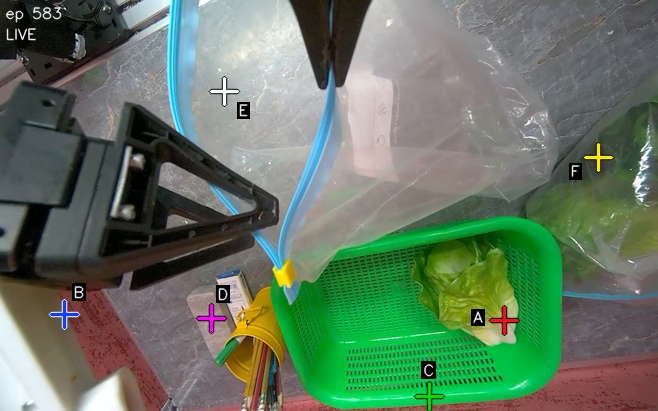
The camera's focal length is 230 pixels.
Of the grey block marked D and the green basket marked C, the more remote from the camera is the grey block.
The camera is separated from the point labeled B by 10.2 cm.
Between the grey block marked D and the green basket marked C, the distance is 40.4 cm.
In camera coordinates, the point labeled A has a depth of 30.2 cm.
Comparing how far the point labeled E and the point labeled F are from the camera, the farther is the point labeled E.
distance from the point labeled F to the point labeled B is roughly 43.6 cm
